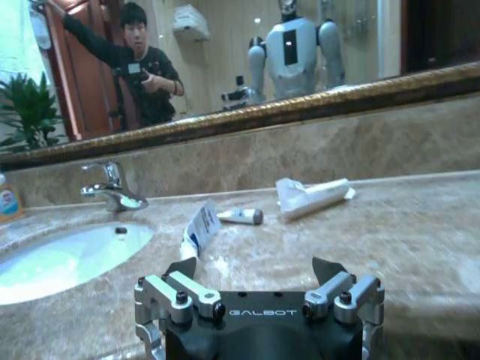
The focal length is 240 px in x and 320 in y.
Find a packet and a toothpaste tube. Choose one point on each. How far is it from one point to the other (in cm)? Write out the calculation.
Packet: pixel (311, 196), depth ≈ 48.8 cm
Toothpaste tube: pixel (199, 229), depth ≈ 45.0 cm
Gap across the image ≈ 22.1 cm
Depth gap = 48.8 - 45.0 = 3.8 cm
Straight-line distance = sqrt(gap across the image^2 + depth gap^2) = sqrt(22.1^2 + 3.8^2) = 22.4 cm
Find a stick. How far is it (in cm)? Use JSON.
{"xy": [238, 216], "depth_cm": 51.4}
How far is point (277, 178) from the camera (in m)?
0.68
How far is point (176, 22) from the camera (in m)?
2.45
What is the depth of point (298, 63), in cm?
133.8
